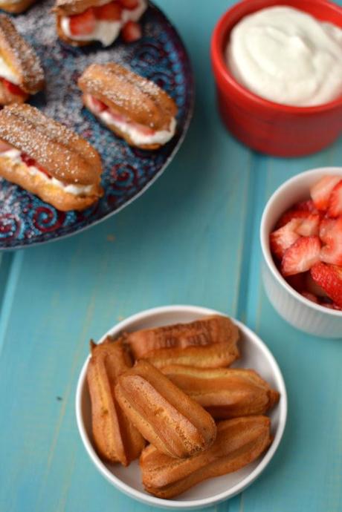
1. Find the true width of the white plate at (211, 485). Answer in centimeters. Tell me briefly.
Roughly 15.5 centimeters.
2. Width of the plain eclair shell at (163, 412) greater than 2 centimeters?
Yes.
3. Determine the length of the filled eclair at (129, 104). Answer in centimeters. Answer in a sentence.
It measures roughly 9.1 centimeters.
